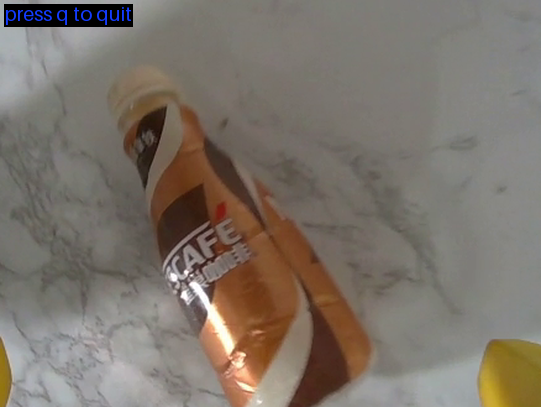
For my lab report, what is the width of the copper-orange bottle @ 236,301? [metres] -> 0.051 m
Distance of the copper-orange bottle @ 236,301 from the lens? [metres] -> 0.172 m
